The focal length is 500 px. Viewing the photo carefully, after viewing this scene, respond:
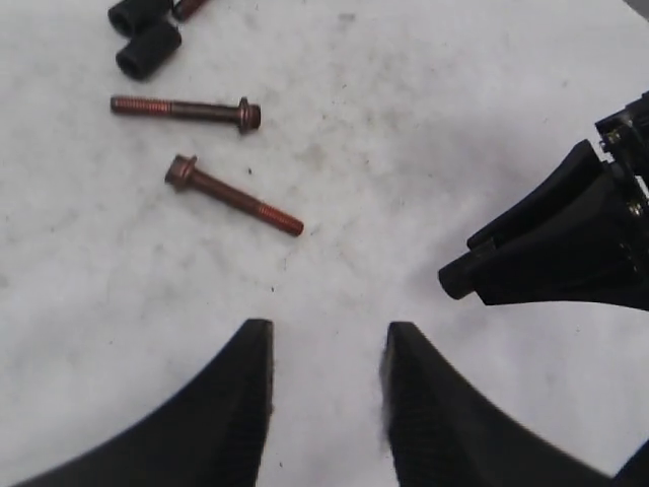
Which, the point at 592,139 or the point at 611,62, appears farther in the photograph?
the point at 611,62

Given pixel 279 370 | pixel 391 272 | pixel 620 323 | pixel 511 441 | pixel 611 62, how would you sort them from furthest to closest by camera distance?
pixel 611 62 → pixel 620 323 → pixel 391 272 → pixel 279 370 → pixel 511 441

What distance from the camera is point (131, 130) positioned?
253 mm

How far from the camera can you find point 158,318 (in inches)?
8.81

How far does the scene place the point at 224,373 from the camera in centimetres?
8.8

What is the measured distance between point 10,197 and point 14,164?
0.053ft

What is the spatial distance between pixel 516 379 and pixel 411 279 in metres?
0.09

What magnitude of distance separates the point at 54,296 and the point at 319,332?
0.12 metres

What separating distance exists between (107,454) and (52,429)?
6.21 inches

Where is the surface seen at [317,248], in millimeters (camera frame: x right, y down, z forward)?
(-4, 14, 272)

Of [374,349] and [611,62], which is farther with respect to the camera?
[611,62]

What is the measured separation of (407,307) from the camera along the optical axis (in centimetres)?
28.1

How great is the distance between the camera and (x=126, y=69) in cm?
26.2

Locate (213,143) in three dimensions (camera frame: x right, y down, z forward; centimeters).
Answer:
(-6.0, -4.2, 27.0)

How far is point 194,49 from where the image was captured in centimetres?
28.9

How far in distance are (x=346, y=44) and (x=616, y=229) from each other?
0.732 feet

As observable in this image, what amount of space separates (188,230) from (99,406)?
8.5 cm

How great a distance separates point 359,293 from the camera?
0.891 ft

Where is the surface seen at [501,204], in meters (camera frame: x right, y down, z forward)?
(0.121, -0.012, 0.345)

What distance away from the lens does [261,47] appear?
0.31m

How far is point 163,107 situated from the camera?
0.26 m

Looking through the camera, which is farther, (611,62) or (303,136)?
(611,62)

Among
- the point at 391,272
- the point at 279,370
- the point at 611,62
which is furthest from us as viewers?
the point at 611,62
